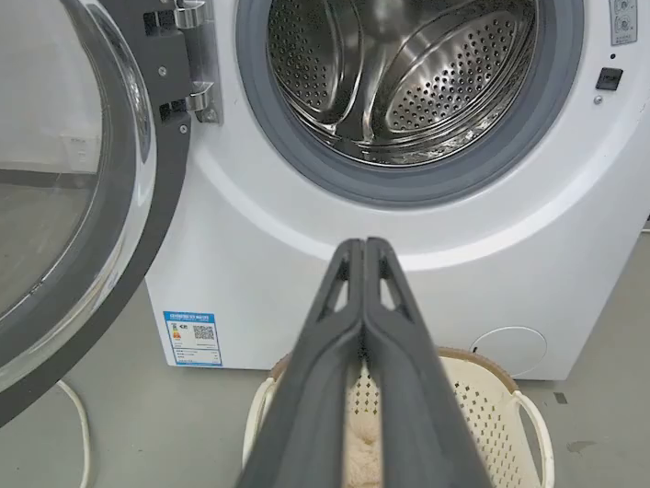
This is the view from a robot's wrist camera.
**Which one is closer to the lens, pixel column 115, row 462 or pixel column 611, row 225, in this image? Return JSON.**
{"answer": "pixel column 611, row 225"}

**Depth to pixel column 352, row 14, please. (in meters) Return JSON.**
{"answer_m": 0.732}

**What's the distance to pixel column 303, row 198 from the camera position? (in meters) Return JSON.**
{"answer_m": 0.527}

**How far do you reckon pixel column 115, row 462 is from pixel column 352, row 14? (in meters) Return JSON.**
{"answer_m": 0.740}

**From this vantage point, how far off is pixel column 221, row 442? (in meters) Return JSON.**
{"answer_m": 0.624}

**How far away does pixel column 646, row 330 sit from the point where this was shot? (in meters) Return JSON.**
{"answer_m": 0.781}

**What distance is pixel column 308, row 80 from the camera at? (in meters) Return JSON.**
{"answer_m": 0.796}

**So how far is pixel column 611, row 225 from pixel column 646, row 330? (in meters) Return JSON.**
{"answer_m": 0.438}

